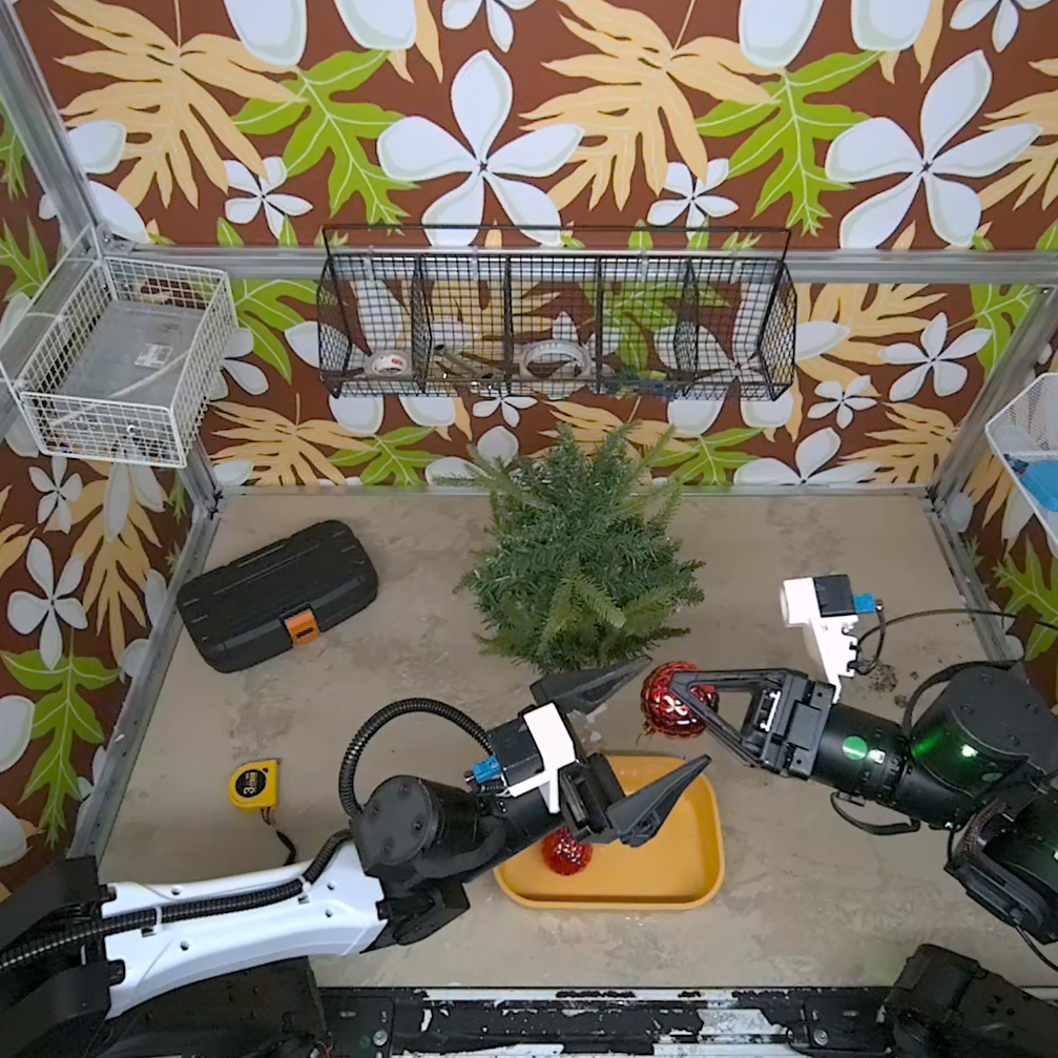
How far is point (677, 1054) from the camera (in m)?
0.752
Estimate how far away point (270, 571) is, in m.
1.043
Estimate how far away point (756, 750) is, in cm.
49.4
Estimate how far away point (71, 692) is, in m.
0.914
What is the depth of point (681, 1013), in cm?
77.4
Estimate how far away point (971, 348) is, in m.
1.067
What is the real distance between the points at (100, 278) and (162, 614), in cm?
46.5
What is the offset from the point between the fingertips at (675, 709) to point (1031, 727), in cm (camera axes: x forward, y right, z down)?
-10.4, 18.2, -0.9
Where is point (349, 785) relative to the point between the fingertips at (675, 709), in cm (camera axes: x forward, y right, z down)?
-3.0, -22.1, 4.5
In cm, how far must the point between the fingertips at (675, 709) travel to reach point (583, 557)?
27.2
